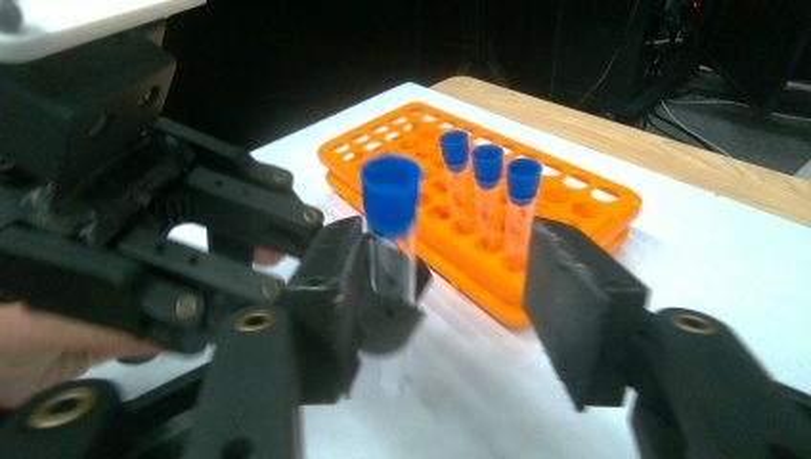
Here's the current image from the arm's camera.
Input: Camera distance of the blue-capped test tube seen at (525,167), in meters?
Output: Around 0.197 meters.
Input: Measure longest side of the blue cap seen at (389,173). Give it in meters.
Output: Around 0.021 meters.
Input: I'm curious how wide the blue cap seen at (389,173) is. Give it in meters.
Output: Around 0.014 meters.
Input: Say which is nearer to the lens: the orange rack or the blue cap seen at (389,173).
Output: The blue cap.
